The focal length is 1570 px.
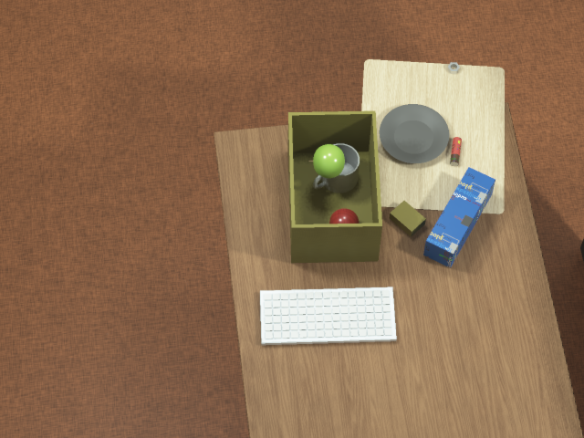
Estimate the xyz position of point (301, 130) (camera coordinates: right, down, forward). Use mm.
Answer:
(22, -206, 3636)

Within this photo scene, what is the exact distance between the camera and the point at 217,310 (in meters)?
4.48

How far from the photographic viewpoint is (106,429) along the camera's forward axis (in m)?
4.30

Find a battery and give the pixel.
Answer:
(455, 151)

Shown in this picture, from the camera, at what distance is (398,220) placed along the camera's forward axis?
11.859 ft

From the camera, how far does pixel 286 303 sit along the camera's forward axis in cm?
352.3

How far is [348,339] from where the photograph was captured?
3485mm

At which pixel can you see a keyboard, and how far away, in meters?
[328,316], 3.509 meters

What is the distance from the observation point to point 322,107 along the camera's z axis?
481.3cm

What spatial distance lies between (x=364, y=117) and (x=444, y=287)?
0.43 metres

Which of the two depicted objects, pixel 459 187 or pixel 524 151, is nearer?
pixel 459 187

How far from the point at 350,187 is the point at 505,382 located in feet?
1.93

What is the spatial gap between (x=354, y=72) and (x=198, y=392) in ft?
3.82

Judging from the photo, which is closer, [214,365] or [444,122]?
[444,122]

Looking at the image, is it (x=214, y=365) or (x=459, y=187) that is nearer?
(x=459, y=187)

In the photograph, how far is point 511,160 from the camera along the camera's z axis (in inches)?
146.71

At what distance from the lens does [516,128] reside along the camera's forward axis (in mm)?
4781

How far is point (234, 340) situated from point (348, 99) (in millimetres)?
883

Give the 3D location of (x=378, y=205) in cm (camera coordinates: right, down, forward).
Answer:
(19.1, -2.9, 346.7)
